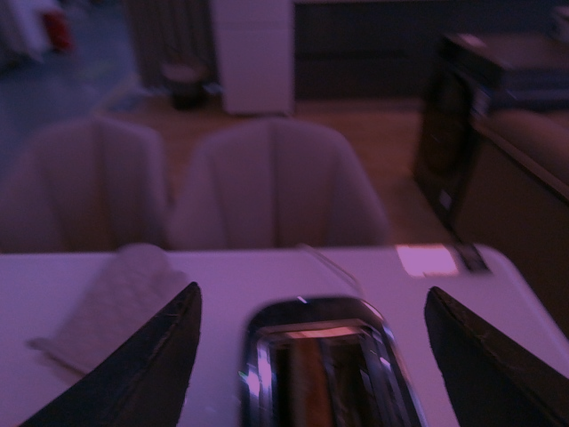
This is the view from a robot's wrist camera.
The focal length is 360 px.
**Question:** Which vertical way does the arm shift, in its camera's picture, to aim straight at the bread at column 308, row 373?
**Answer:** Down.

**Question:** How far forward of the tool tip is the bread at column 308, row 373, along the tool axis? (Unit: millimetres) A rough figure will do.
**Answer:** 134 millimetres.

